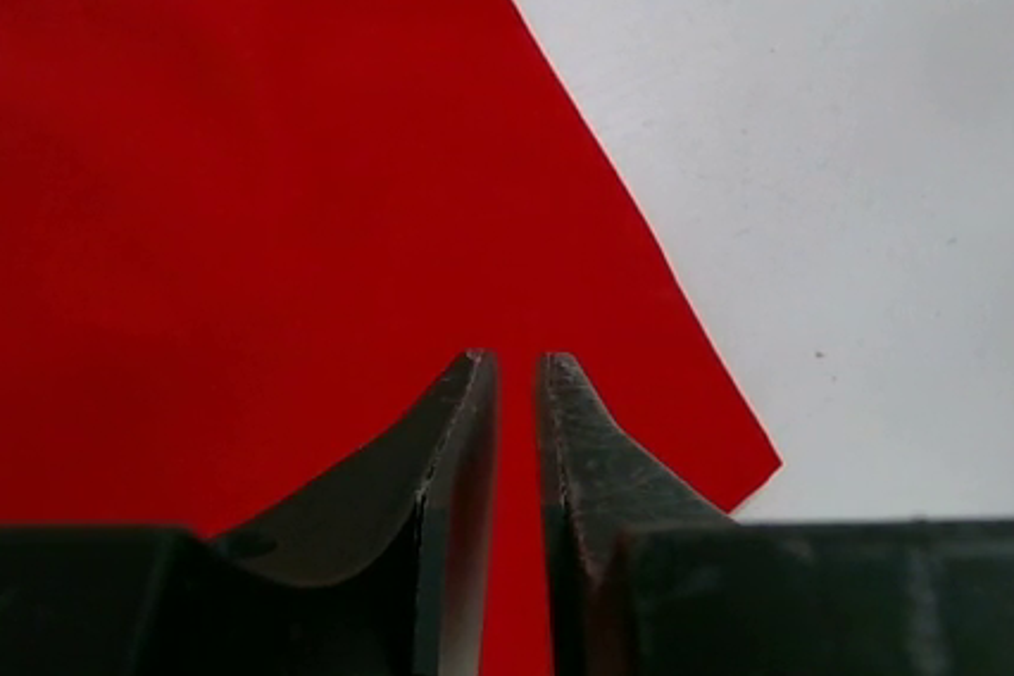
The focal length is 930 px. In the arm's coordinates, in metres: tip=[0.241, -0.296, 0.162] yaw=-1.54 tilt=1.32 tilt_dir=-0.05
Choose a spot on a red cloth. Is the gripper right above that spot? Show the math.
Red cloth: pixel (146, 215)
Where the gripper would land: (377, 512)
Gap right in the image ≈ -0.077 m
Gap up in the image ≈ 0.076 m
Image right, in the arm's axes = (cos(yaw), sin(yaw)) = (cos(-1.54), sin(-1.54)) = (0.031, -1.000)
Image up, in the arm's axes = (-sin(yaw), cos(yaw)) = (1.000, 0.031)
Move = gap right × image right + gap up × image up = -0.077 × (0.031, -1.000) + 0.076 × (1.000, 0.031) = (0.074, 0.079) m
Goal = tip + move = (0.241, -0.296) + (0.074, 0.079) = (0.315, -0.217) m
Length of the move = √(0.074² + 0.079²) = 0.108 m
Lined up (within 0.02 m)? 0.108 ≥ 0.02, so no
